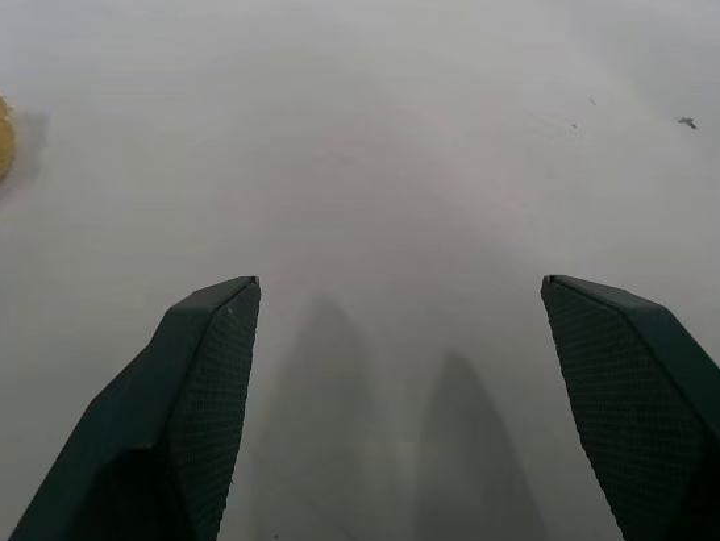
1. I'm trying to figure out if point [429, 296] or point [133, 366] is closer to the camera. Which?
point [133, 366]
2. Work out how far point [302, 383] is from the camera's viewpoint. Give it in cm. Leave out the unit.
11.6
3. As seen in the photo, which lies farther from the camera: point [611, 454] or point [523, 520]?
point [523, 520]
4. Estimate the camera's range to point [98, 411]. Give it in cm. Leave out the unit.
6.2
